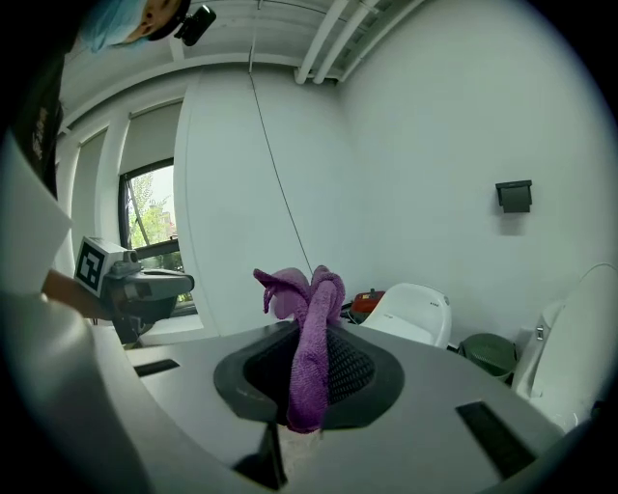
Input: Distance of the spot at (257, 289) from camera < 200 centimetres?
Output: Yep
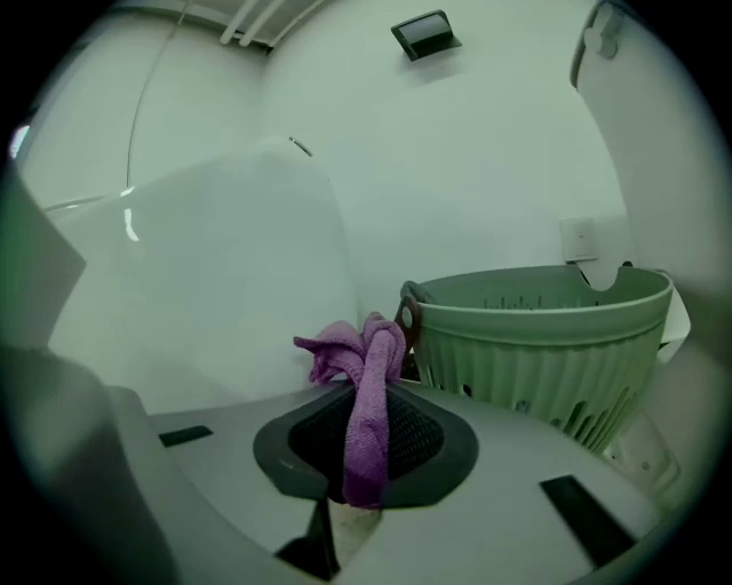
Input: Distance of the spot at (423, 237) from camera < 90 centimetres?
Output: Yep
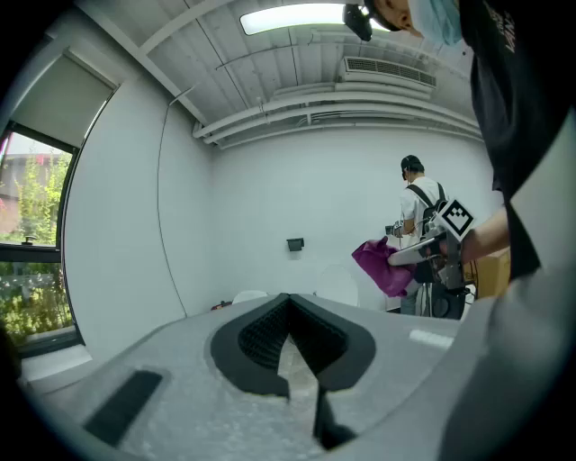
Input: Distance of the spot at (235, 231) from camera < 70 centimetres?
Output: Nope
